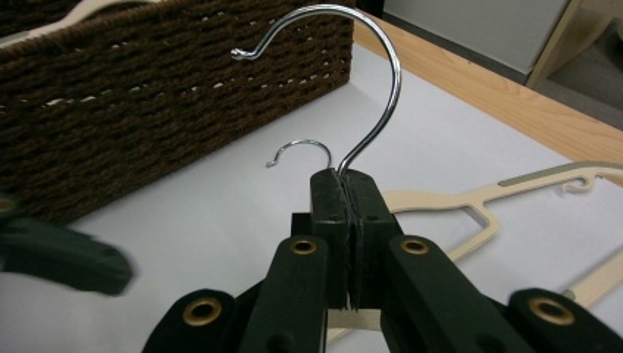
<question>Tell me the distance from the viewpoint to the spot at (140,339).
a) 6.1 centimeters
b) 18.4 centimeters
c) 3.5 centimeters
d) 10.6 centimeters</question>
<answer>b</answer>
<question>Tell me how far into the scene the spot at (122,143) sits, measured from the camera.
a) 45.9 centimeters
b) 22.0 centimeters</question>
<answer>b</answer>
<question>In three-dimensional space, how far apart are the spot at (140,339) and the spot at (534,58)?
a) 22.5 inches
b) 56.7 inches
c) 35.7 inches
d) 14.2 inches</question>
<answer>b</answer>
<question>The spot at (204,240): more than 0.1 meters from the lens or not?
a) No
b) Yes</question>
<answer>b</answer>
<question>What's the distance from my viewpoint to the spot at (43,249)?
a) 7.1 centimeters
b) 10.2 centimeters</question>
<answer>b</answer>
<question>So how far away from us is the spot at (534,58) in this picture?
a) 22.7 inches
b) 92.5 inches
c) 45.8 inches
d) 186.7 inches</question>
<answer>c</answer>
